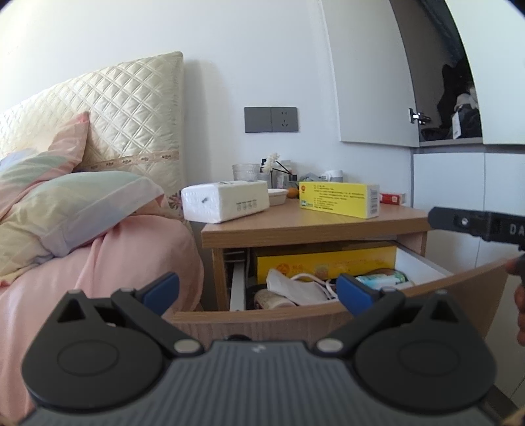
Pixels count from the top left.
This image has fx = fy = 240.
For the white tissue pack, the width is 0.06 m.
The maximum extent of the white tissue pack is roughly 0.16 m.
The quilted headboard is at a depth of 0.56 m.
